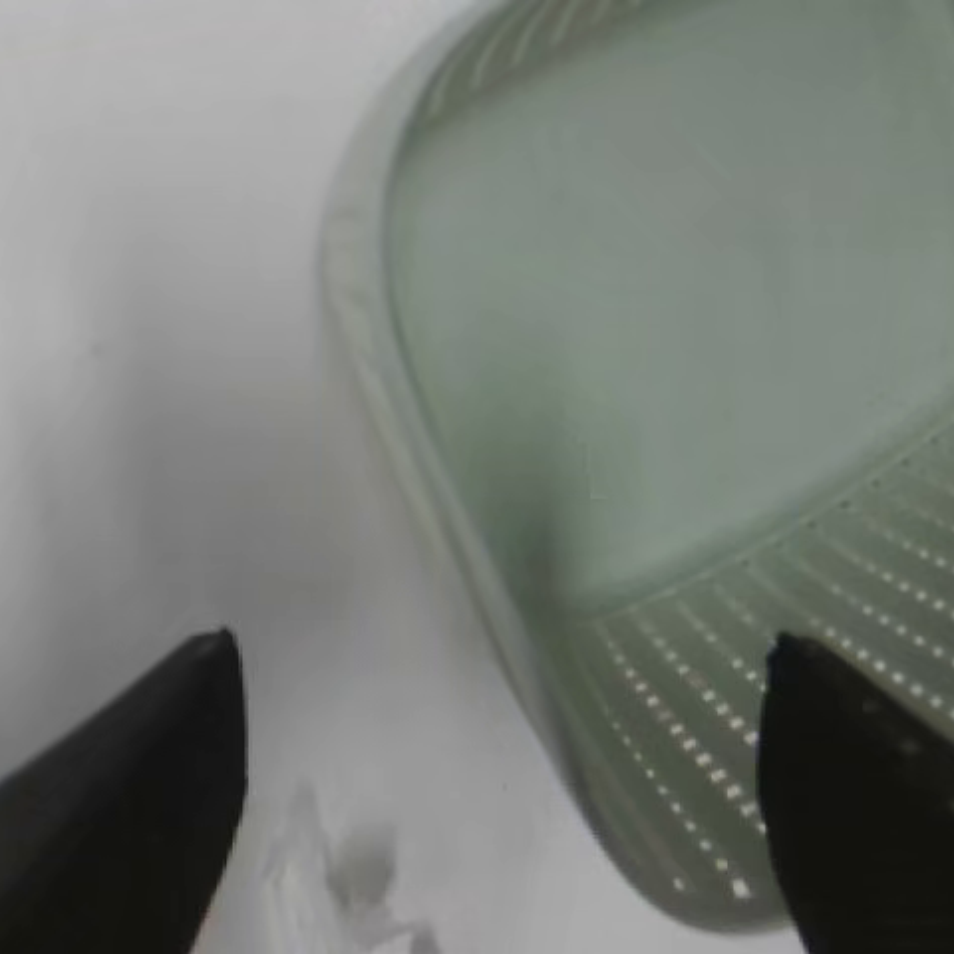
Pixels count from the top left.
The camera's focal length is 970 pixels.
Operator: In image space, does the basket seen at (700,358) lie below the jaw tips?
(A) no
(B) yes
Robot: (A) no
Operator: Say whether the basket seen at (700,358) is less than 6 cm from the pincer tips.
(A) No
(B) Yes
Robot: (A) No
